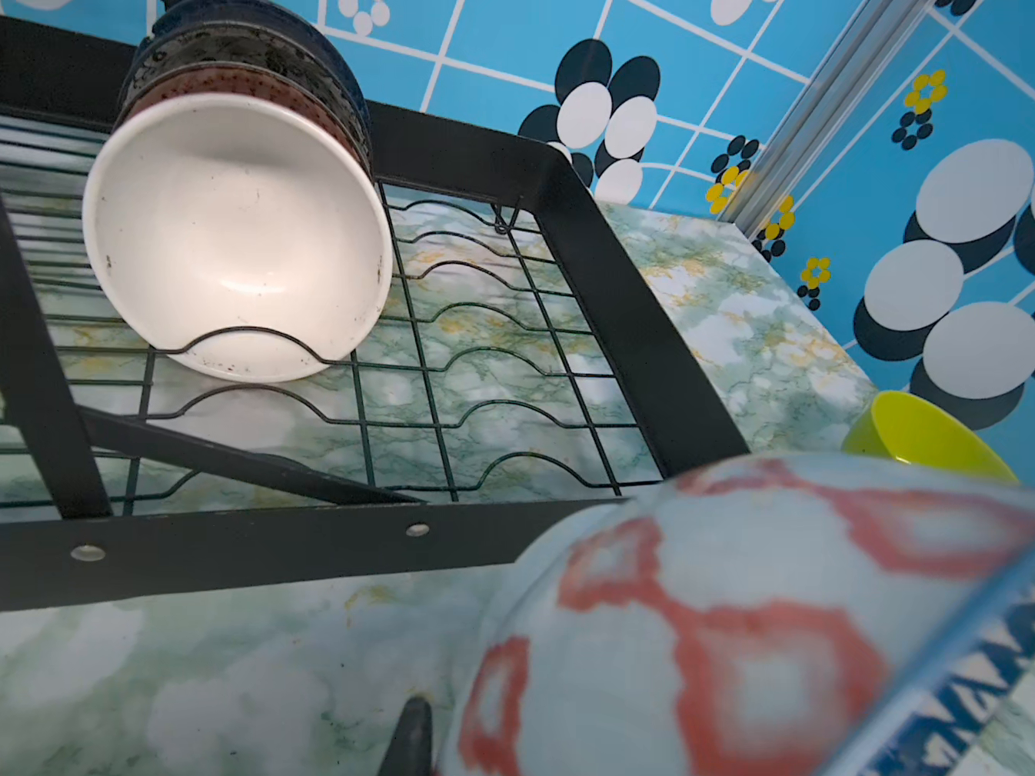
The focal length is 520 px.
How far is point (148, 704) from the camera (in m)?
0.176
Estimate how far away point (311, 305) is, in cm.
26.1
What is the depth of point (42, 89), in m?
0.295
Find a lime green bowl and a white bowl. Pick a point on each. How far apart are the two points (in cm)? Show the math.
Lime green bowl: at (907, 431), depth ≈ 37.3 cm
White bowl: at (231, 216), depth ≈ 24.4 cm
Gap in the image plane ≈ 44.2 cm
Depth gap = 37.3 - 24.4 = 12.9 cm
Total distance = √(gap in the image plane² + depth gap²) = √(44.2² + 12.9²) = 46.0 cm
